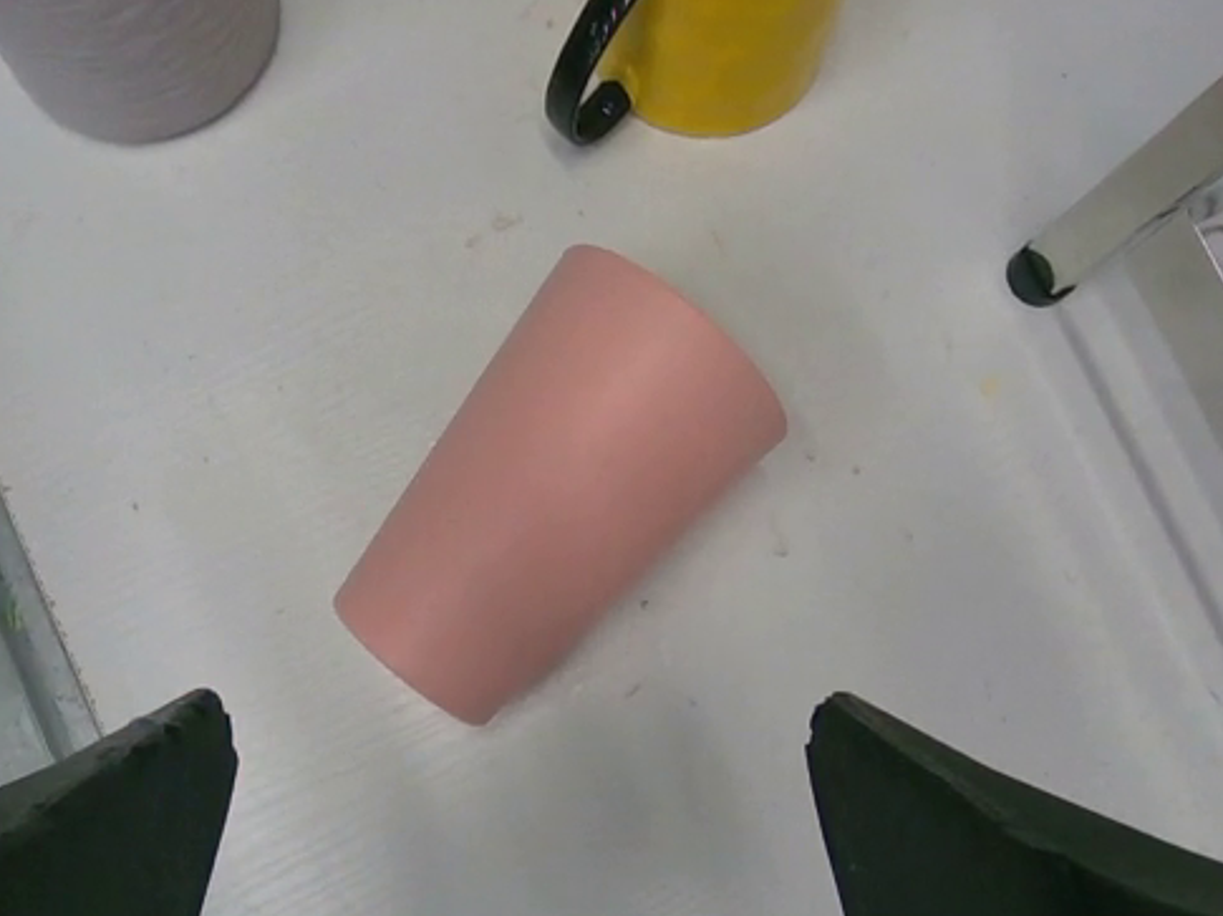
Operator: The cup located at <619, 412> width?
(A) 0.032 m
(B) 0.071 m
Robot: B
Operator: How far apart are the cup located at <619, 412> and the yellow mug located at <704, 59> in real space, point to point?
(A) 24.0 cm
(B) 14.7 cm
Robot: B
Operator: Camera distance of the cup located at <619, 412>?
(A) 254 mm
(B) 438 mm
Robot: A
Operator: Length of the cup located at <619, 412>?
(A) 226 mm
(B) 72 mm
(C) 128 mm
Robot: C
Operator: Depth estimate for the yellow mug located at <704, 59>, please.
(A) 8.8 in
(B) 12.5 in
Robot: B
